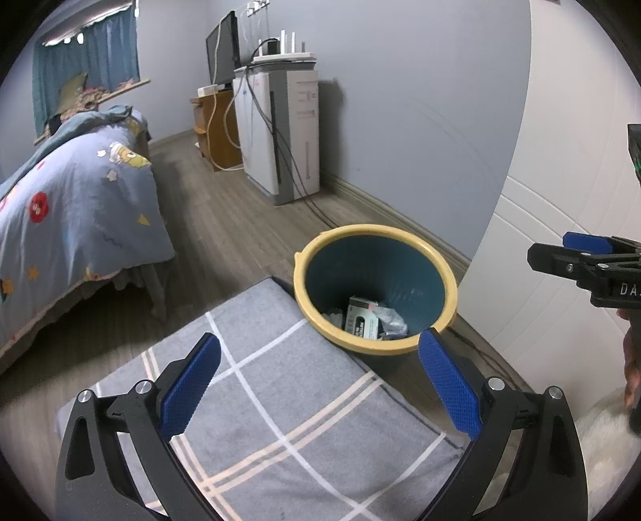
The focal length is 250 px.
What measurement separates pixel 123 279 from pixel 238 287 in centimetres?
35.1

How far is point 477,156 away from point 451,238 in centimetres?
27.9

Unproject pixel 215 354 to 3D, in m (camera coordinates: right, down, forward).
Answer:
(-0.049, 0.041, 0.102)

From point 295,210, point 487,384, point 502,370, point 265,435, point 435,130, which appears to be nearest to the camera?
point 487,384

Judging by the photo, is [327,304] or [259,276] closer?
[327,304]

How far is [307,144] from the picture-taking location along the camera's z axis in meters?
0.929

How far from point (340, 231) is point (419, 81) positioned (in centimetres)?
53.4

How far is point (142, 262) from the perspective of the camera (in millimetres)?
502

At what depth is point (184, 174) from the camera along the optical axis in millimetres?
1394

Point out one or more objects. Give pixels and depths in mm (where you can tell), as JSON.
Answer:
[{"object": "grey checked cushion", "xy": [281, 409], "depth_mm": 259}, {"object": "blue patterned quilt", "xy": [72, 209]}, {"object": "white printed box", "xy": [363, 323], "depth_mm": 502}]

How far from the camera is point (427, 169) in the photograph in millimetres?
670

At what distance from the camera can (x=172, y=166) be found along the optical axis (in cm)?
156.9

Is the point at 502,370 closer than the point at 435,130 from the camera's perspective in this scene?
Yes

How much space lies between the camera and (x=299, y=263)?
38.6 centimetres

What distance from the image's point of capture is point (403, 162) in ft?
2.405

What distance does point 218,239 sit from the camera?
873mm

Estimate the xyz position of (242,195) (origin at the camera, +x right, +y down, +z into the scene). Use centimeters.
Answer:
(-38.1, -33.3, 111.8)

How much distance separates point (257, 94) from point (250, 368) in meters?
0.882
